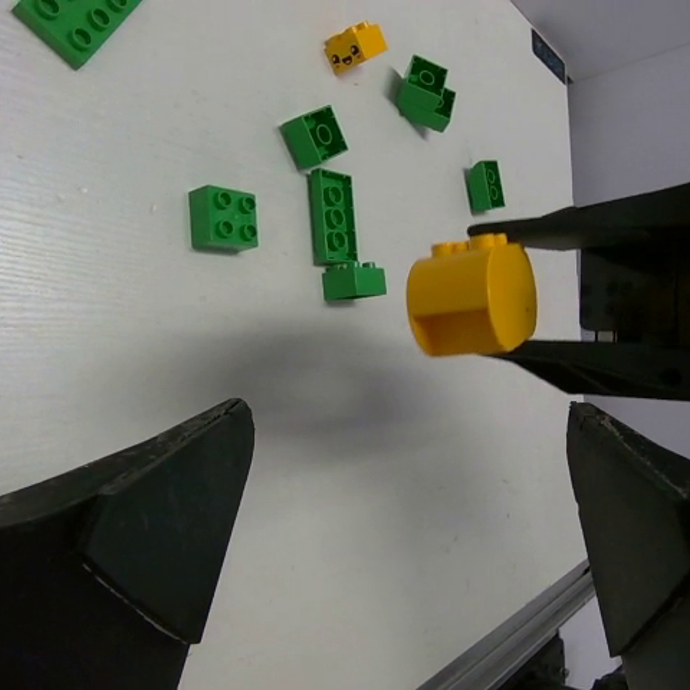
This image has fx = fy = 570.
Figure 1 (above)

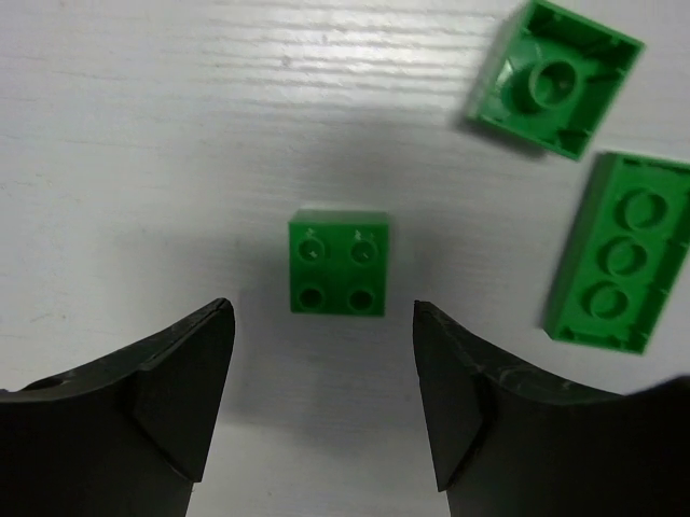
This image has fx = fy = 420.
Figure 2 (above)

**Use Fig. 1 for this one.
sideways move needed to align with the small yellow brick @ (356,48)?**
Left by 49 millimetres

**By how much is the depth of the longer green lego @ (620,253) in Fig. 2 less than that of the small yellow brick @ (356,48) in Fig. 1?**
262 millimetres

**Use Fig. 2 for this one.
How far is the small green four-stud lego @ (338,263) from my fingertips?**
~23 millimetres

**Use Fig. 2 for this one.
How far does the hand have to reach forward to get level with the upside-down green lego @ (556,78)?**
~31 millimetres

